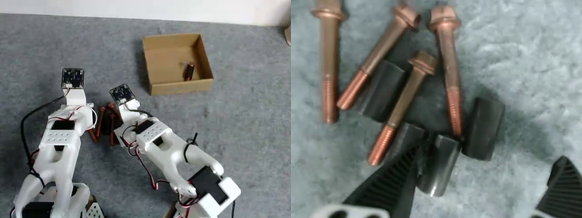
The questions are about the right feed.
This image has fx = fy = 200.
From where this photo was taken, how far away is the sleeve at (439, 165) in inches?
5 inches
